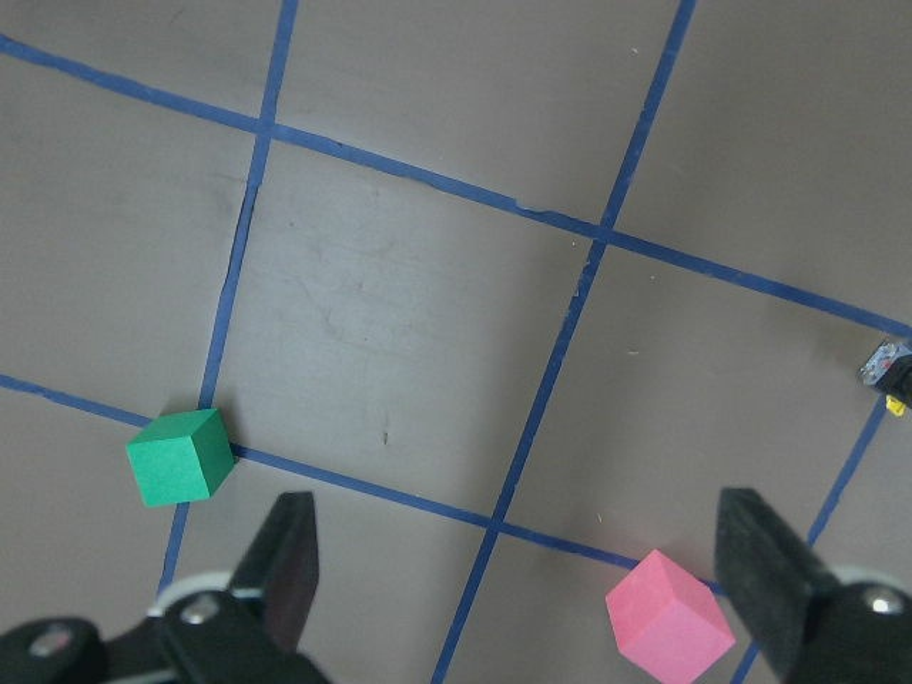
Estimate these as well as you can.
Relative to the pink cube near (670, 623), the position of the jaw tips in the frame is higher.
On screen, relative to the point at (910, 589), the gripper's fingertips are higher.
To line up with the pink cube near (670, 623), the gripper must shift right.
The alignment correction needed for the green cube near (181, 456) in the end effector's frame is 20.9 centimetres left and 9.8 centimetres down.
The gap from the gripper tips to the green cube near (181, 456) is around 35.3 centimetres.
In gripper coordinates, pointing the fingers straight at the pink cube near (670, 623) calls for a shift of 12.2 centimetres right and 21.3 centimetres down.
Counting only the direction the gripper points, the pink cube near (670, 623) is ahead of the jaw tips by 26.2 centimetres.
